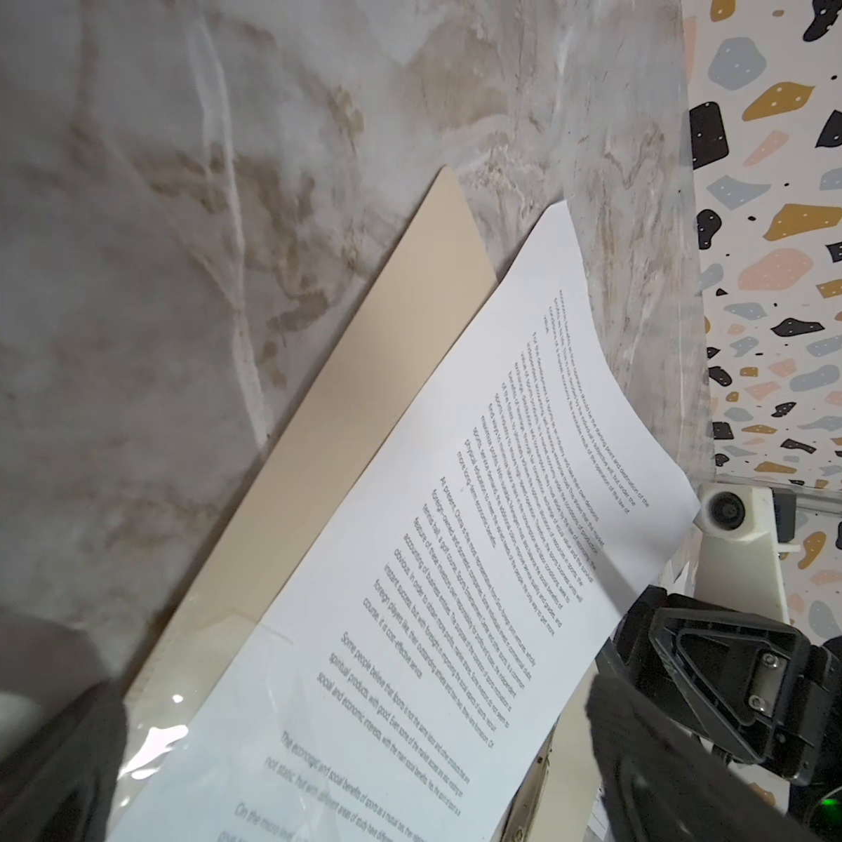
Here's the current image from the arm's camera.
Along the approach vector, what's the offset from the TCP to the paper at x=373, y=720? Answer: 4.7 centimeters.
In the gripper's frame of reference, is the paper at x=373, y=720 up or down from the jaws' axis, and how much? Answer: Down 6.9 centimeters.
